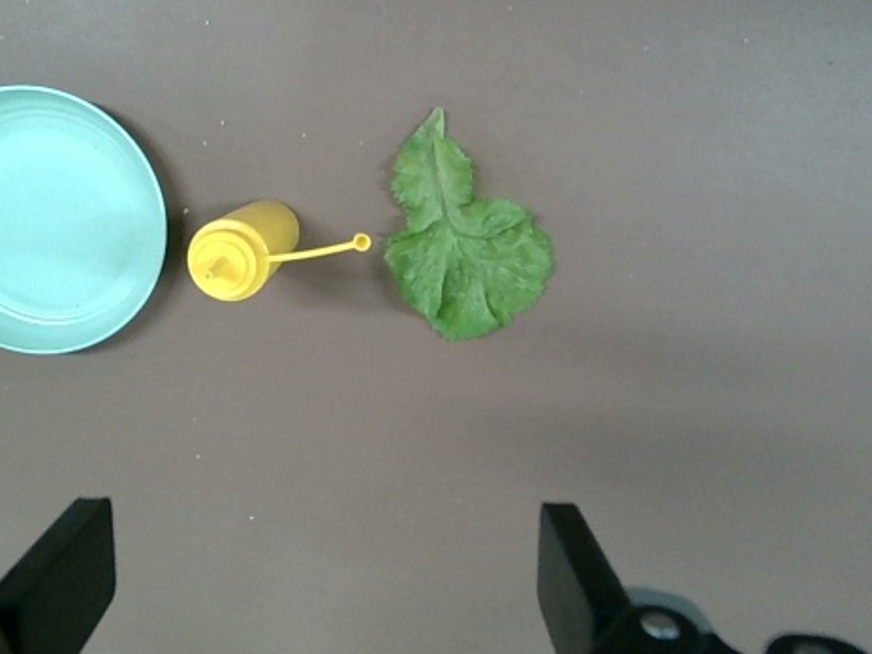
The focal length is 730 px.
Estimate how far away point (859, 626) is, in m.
0.595
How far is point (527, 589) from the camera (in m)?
0.596
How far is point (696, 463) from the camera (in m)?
0.575
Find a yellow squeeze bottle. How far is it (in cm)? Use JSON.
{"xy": [245, 247], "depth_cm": 40.2}
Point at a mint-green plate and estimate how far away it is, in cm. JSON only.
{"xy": [31, 200], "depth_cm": 54.6}
